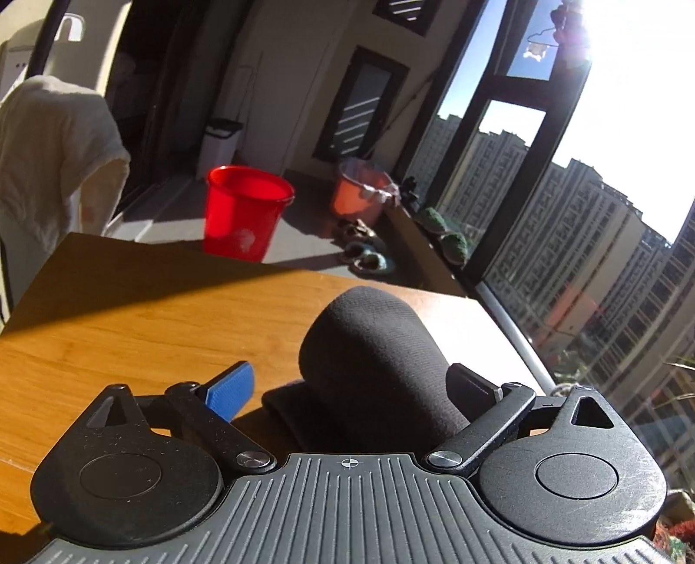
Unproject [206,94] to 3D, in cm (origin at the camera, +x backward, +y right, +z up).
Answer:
(-182.9, -99.2, 136.7)

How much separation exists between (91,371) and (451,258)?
151.0cm

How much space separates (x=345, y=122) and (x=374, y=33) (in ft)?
2.468

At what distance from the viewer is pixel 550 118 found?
1.009 metres

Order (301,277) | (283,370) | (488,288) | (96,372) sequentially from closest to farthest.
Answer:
(96,372)
(283,370)
(301,277)
(488,288)

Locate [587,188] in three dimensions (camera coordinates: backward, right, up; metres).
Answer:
(-0.933, 0.895, 0.377)

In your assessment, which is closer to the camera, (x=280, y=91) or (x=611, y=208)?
(x=611, y=208)

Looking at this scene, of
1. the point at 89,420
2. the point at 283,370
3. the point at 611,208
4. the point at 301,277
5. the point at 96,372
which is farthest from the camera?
the point at 611,208

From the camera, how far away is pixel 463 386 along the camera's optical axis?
123 mm

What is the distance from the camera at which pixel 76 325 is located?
18.7 cm

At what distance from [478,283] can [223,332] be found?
4.277 ft

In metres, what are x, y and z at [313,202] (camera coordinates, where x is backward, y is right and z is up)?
(-2.120, -0.231, 0.577)

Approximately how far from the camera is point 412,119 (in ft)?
7.317

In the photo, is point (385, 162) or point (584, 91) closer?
point (584, 91)

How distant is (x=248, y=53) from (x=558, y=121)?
199.8cm

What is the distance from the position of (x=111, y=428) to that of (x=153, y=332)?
7.32 inches

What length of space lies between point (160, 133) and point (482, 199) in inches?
69.65

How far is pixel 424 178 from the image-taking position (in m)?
2.149

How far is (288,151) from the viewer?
2280 mm

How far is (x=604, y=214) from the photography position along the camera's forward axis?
87.7 cm

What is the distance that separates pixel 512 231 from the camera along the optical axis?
1.231 metres

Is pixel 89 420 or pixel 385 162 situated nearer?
pixel 89 420

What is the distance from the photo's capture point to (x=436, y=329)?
381 mm
